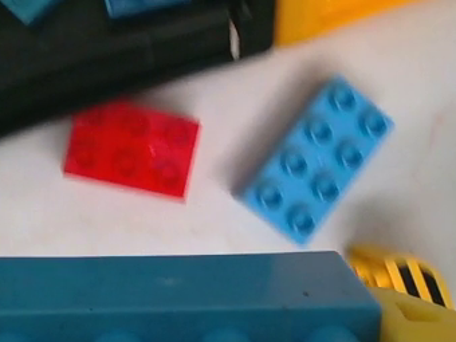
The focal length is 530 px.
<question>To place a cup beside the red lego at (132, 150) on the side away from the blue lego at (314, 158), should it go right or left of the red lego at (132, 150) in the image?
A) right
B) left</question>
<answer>B</answer>
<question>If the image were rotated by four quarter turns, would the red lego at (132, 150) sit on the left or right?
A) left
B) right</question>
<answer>A</answer>
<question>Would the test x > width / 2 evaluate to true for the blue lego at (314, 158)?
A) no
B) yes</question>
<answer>B</answer>
